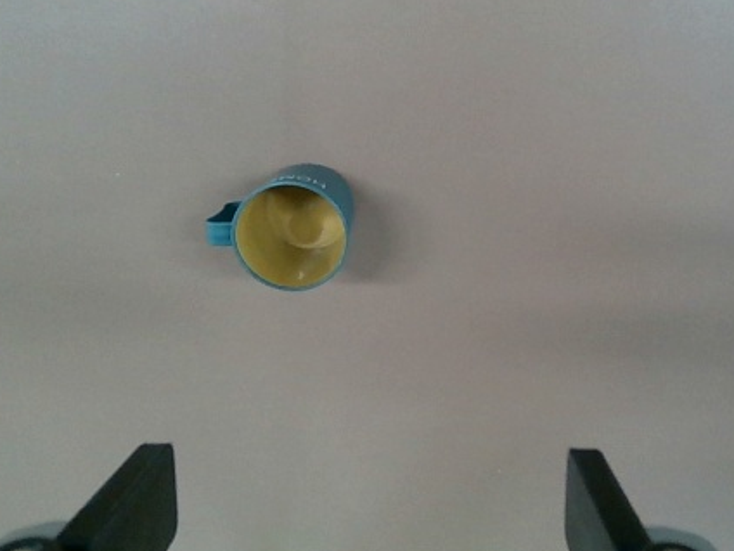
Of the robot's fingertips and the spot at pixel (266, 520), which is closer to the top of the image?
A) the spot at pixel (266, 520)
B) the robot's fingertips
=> B)
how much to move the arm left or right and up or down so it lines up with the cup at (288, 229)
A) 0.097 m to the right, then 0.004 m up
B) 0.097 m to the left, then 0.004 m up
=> B)
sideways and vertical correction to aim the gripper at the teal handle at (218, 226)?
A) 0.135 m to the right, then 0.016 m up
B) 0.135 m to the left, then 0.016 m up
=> B)
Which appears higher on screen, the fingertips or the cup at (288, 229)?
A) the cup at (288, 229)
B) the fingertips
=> A)
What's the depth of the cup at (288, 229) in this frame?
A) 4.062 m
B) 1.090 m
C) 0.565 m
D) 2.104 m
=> C)
